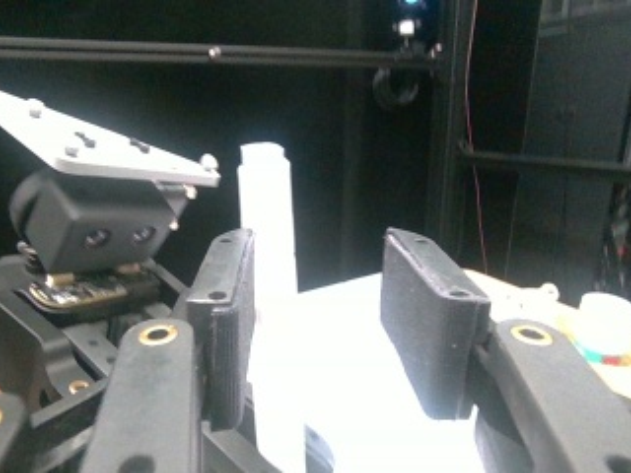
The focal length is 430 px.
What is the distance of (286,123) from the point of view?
3.992ft

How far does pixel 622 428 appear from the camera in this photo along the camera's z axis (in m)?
0.05

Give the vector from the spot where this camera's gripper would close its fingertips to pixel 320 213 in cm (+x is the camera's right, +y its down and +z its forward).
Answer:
(1.5, -7.7, 123.2)

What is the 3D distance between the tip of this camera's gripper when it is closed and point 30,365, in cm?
9.1

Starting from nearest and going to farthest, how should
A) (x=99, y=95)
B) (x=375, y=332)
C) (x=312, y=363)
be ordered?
(x=312, y=363) → (x=375, y=332) → (x=99, y=95)

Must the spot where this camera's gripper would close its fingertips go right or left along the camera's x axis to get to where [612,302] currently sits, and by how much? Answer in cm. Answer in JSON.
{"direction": "right", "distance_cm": 18.5}

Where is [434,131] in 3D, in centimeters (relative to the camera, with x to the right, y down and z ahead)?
(37.9, -33.9, 141.5)

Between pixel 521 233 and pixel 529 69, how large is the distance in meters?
0.51

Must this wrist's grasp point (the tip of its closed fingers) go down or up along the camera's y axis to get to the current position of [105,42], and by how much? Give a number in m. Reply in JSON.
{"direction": "up", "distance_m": 0.431}

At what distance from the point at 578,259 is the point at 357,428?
52.93 inches

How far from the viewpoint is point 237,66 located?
111.1 centimetres

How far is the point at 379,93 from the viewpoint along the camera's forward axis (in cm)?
132.8

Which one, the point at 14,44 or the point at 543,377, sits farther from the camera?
the point at 14,44

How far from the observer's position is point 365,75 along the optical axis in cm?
130.1

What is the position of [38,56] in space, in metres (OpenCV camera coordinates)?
(-0.570, -0.373, 0.827)

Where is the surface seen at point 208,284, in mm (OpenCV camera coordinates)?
(-19, 9, 75)

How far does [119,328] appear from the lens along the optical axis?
0.521 ft

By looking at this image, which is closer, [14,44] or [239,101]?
[14,44]

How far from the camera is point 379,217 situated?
4.784ft

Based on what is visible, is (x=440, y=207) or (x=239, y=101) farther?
(x=440, y=207)

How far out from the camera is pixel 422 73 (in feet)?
4.51

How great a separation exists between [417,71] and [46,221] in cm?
138.0

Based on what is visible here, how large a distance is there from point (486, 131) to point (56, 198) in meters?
1.42

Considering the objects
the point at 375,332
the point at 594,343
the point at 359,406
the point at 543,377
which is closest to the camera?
the point at 543,377

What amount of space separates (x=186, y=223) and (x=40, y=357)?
41.88 inches

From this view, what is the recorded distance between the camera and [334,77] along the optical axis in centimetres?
125.3

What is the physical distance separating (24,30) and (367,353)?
100.9 cm
